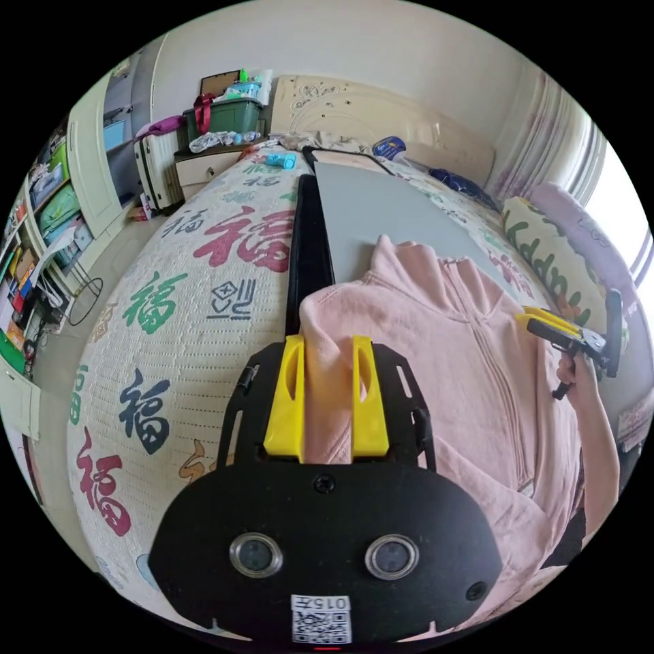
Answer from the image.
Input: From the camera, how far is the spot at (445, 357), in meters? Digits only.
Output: 0.201
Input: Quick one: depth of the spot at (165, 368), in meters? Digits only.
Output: 0.163
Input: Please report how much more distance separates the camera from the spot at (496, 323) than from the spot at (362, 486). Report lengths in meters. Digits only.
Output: 0.196
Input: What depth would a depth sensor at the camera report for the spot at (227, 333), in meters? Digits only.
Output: 0.195
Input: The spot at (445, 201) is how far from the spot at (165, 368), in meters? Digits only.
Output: 1.096
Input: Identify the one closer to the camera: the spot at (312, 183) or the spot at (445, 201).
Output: spot at (312, 183)
